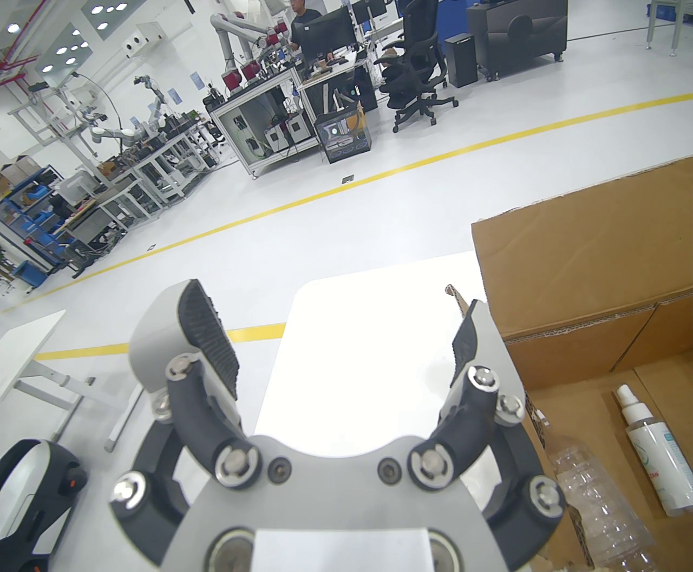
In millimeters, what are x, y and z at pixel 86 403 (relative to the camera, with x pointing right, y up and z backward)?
(-1754, -800, -1679)

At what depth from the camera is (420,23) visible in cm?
202.7

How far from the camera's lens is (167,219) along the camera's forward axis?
379.6cm

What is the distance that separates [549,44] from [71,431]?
5242 millimetres

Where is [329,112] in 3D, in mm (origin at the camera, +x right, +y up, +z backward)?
(-79, 1809, -2605)

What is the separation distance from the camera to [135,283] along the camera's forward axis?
2.705m

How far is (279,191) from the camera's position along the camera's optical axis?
277.4 centimetres

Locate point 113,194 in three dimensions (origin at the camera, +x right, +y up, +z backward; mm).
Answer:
(-3679, 1541, -4048)

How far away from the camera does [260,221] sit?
8.143 ft

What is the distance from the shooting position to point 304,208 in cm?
229.1

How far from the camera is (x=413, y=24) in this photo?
201.1 cm

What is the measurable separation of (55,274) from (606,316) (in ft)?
23.191

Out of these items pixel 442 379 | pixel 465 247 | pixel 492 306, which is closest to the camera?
pixel 492 306

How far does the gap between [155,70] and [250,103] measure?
182.87 inches

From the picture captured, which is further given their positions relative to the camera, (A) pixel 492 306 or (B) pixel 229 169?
(B) pixel 229 169

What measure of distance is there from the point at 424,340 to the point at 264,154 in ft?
11.214

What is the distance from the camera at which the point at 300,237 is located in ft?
6.616

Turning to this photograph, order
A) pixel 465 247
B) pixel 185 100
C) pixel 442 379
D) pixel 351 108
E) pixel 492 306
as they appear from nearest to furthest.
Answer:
pixel 492 306
pixel 442 379
pixel 465 247
pixel 351 108
pixel 185 100

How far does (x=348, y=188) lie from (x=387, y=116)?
1.505m

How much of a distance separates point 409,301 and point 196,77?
756.9 centimetres

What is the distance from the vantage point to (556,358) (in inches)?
11.17

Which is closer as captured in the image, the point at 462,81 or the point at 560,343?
the point at 560,343

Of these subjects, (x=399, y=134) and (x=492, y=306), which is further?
(x=399, y=134)
